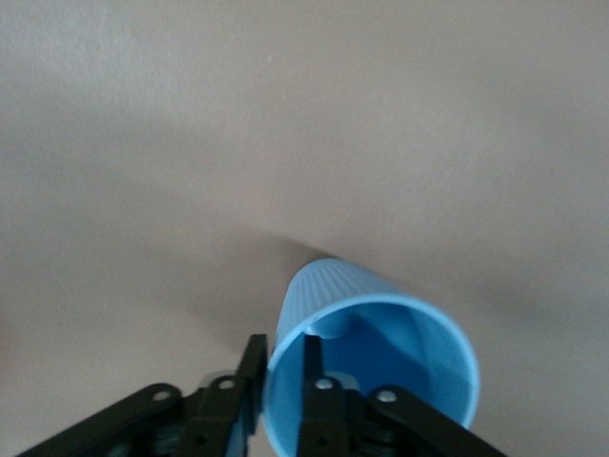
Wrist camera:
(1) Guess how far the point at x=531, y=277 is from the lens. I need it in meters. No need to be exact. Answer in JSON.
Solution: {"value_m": 0.24}
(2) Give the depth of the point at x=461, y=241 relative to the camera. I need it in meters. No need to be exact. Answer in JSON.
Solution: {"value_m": 0.23}
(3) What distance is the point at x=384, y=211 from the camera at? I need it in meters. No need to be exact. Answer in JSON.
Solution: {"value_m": 0.23}
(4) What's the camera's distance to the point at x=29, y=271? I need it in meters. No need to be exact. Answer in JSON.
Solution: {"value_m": 0.23}
